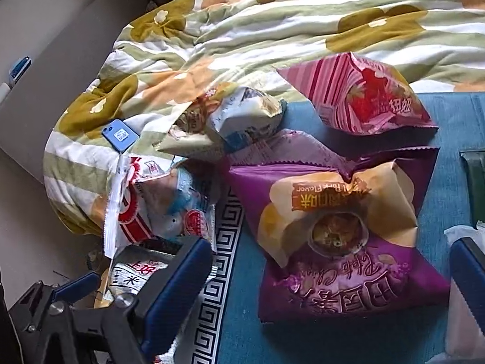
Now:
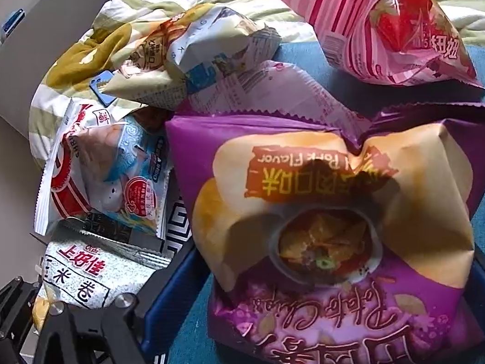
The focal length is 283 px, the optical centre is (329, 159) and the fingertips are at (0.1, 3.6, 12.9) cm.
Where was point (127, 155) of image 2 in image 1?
[184, 194]
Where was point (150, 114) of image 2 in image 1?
[194, 165]
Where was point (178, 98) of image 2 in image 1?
[218, 155]
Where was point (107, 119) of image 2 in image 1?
[156, 168]
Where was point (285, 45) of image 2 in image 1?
[289, 105]
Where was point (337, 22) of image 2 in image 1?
[326, 97]
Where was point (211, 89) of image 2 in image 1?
[247, 149]
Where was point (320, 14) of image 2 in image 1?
[315, 92]
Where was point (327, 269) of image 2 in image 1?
[339, 246]
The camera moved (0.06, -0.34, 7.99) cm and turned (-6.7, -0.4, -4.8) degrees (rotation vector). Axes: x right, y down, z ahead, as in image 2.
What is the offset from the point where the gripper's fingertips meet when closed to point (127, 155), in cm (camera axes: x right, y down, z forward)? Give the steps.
Match in image 1: (184, 194)
Lens distortion: too large to triangulate
Estimated depth: about 13.9 cm
Right of the camera: about -12.3 cm
Down from the camera: about -0.3 cm
From the fingertips = (right, down, depth) - fingertips = (-12.3, -0.3, 13.9) - (0.1, 3.6, 12.9) = (-12.4, -3.9, 1.0) cm
Is that point where the fingertips would close? no
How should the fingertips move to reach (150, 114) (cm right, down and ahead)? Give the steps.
Match in image 1: (194, 165)
Lens distortion: too large to triangulate
Estimated depth: about 16.1 cm
Right of the camera: about -12.1 cm
Down from the camera: about -3.0 cm
From the fingertips = (right, down, depth) - fingertips = (-12.1, -3.0, 16.1) - (0.1, 3.6, 12.9) = (-12.2, -6.6, 3.2) cm
Is that point where the fingertips would close? no
